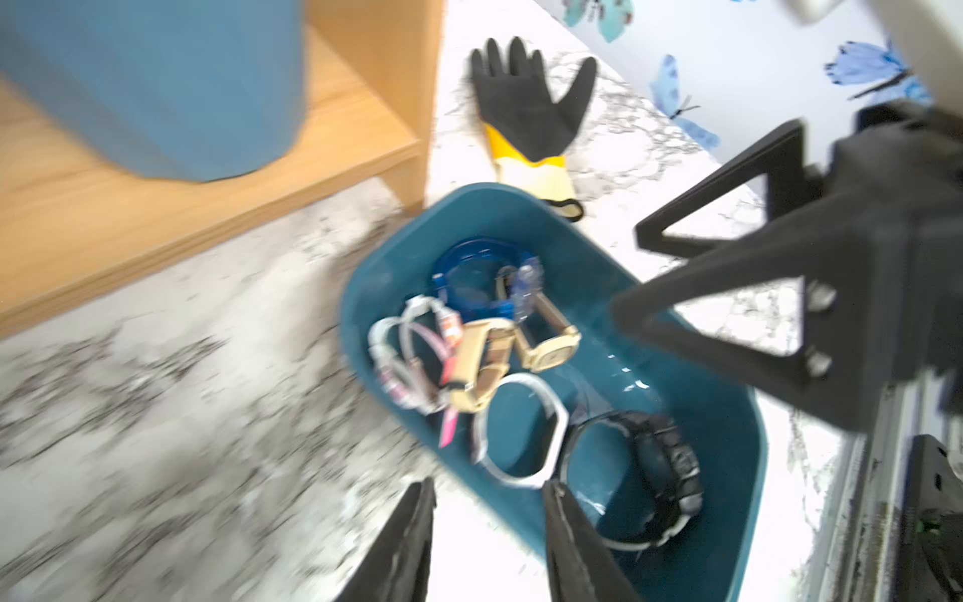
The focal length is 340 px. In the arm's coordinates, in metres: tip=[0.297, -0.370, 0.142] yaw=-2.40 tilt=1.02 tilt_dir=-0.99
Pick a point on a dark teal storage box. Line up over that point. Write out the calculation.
Dark teal storage box: at (643, 379)
Where the gripper would land: (434, 508)
Gap right in the picture ~ 0.156 m
Gap up in the picture ~ 0.081 m
Picture right, in the arm's axes = (cos(yaw), sin(yaw)) = (cos(-2.40), sin(-2.40)) = (-0.737, -0.675)
Picture up, in the arm's axes = (-sin(yaw), cos(yaw)) = (0.675, -0.737)
Move = gap right * picture right + gap up * picture up = 0.156 * (-0.737, -0.675) + 0.081 * (0.675, -0.737) = (-0.060, -0.165) m
New position = tip + move = (0.297, -0.370) + (-0.060, -0.165) = (0.237, -0.535) m
Distance to move = sqrt((-0.060)**2 + (-0.165)**2) = 0.176 m
Already lined up (within 0.02 m)? 0.176 >= 0.02, so no
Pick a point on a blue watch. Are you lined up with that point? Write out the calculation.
Blue watch: at (493, 249)
Where the gripper would land: (434, 508)
Gap right in the picture ~ 0.031 m
Gap up in the picture ~ 0.163 m
Picture right, in the arm's axes = (cos(yaw), sin(yaw)) = (cos(-2.40), sin(-2.40)) = (-0.737, -0.675)
Picture up, in the arm's axes = (-sin(yaw), cos(yaw)) = (0.675, -0.737)
Move = gap right * picture right + gap up * picture up = 0.031 * (-0.737, -0.675) + 0.163 * (0.675, -0.737) = (0.087, -0.141) m
New position = tip + move = (0.297, -0.370) + (0.087, -0.141) = (0.384, -0.511) m
Distance to move = sqrt(0.087**2 + (-0.141)**2) = 0.166 m
Lined up (within 0.02 m)? 0.166 >= 0.02, so no
